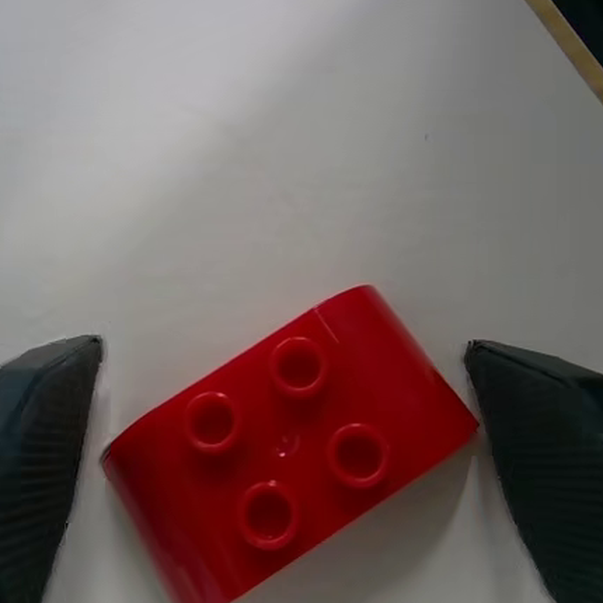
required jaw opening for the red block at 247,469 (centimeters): 3
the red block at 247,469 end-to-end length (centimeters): 6
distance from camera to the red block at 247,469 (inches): 3
